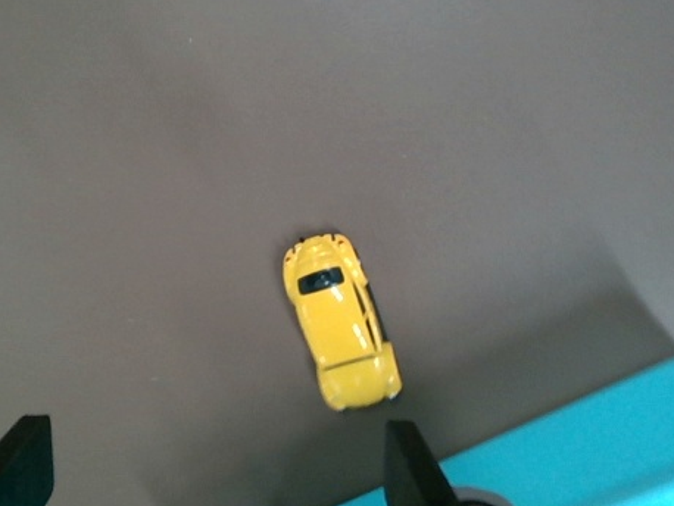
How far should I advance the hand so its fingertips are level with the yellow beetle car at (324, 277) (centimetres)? Around 15.1 centimetres to go.
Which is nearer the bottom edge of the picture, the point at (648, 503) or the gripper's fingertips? The point at (648, 503) is closer to the bottom edge than the gripper's fingertips.
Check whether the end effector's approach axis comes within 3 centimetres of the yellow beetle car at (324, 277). No
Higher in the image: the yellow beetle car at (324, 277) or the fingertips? The yellow beetle car at (324, 277) is higher in the image.
